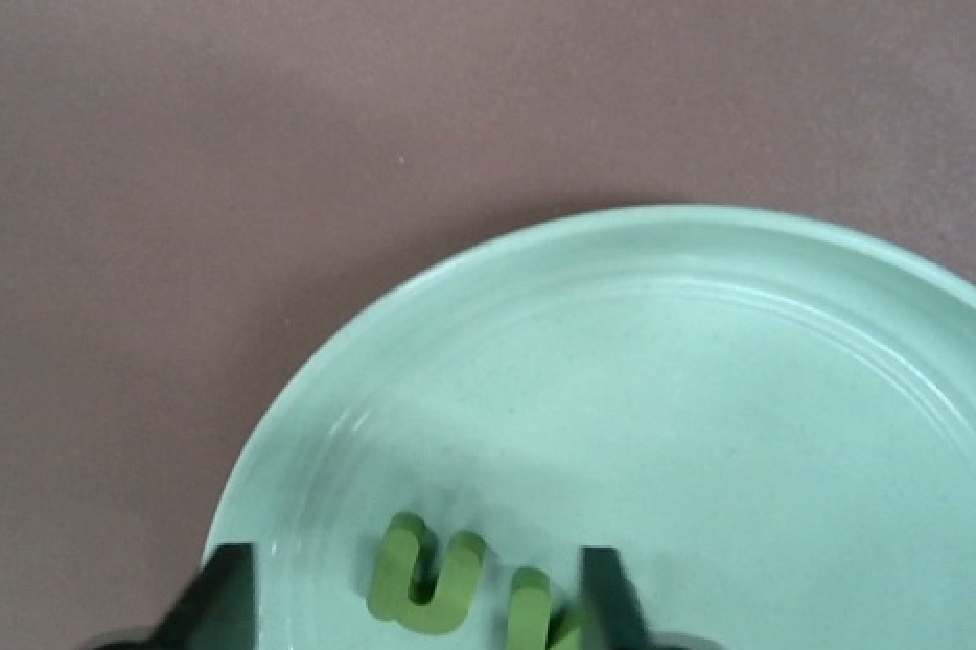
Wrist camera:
1. aim check on the pale green plate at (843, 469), tolerance 1.9 inches
True or false?
False
2. Estimate how far the green letter at (433, 609) sits to the left or right of the gripper tips.
Right: 0.1 inches
3. Report the distance the green letter at (433, 609) lies ahead of the fingertips along the gripper's heading.
~0.7 inches
4. Please report the distance between the lens and the pale green plate.
~6.9 inches
